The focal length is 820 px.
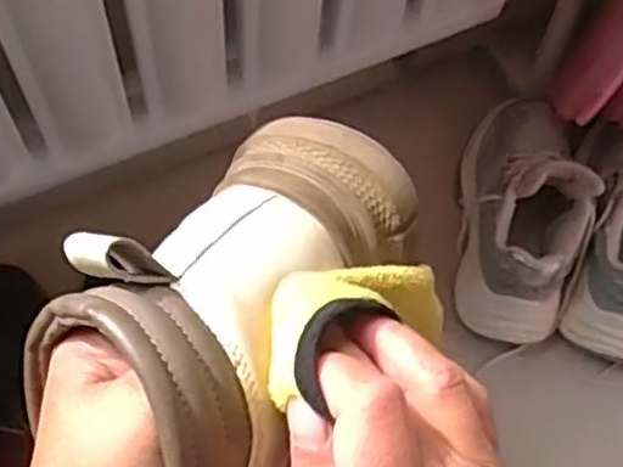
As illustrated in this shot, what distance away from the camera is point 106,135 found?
0.63 metres

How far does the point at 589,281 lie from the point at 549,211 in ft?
0.25

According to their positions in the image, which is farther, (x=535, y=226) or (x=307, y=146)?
(x=535, y=226)

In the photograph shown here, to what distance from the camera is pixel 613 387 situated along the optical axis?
803mm

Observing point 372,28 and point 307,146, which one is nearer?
point 307,146

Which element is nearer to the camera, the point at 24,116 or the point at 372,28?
the point at 24,116

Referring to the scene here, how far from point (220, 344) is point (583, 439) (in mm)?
635

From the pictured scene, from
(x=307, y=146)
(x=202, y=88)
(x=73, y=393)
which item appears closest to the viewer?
(x=73, y=393)

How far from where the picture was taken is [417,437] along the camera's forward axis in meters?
0.23

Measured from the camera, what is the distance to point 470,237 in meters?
0.81

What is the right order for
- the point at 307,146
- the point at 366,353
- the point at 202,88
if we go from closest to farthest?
1. the point at 366,353
2. the point at 307,146
3. the point at 202,88

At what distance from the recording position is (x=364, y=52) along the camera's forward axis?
0.71 metres

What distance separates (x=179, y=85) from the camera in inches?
24.71

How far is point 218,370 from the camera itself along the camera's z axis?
9.59 inches

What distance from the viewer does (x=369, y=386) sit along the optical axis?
0.23 meters

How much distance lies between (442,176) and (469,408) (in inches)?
24.51

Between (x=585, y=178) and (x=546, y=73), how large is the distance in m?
0.17

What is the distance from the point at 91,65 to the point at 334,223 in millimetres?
337

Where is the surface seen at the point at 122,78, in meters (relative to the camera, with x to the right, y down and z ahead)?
(-0.141, -0.116, 0.612)

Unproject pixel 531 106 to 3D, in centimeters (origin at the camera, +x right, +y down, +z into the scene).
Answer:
(22.1, -12.8, 83.2)

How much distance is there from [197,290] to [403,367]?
0.07 metres

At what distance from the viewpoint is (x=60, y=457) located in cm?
23.1

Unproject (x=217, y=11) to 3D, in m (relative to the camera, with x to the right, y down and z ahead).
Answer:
(-0.066, -0.156, 0.579)
